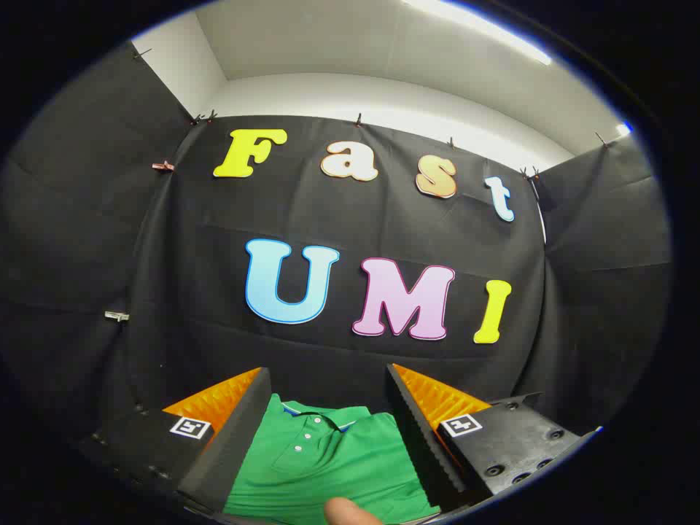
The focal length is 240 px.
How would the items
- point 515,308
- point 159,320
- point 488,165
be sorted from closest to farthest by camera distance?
point 159,320
point 515,308
point 488,165

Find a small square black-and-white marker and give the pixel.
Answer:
(190,427)

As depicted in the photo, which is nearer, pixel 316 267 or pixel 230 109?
pixel 316 267

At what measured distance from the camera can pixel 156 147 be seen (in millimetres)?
685

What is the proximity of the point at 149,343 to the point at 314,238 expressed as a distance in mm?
875

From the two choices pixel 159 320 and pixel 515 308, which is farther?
pixel 515 308

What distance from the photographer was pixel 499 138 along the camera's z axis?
116.5cm

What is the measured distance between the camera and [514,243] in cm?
98.2

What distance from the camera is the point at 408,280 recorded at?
0.861 m

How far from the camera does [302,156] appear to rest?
3.083ft

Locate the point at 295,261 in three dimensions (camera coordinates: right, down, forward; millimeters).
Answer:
(-193, -5, 826)

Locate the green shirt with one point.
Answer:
(324,459)

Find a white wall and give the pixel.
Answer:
(367, 91)

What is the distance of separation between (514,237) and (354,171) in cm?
88.7

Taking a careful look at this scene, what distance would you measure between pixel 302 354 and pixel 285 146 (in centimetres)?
102.3

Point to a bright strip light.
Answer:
(473, 21)

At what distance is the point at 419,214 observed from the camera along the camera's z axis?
36.86 inches

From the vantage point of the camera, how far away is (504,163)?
1.141m

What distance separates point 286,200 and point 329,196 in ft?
0.556

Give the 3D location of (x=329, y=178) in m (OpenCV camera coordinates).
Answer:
(-0.078, -0.405, 0.926)

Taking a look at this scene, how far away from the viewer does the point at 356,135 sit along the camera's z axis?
101.2 cm
